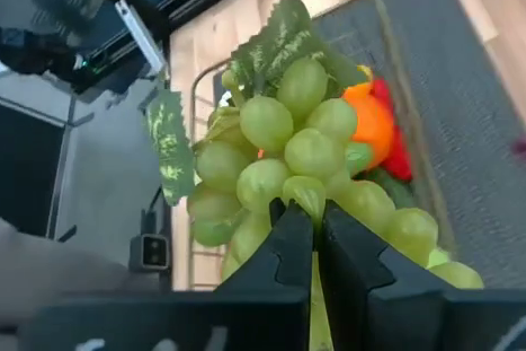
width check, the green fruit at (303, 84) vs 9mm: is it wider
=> Yes.
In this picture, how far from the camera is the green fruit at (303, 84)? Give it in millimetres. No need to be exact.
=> Around 136mm.
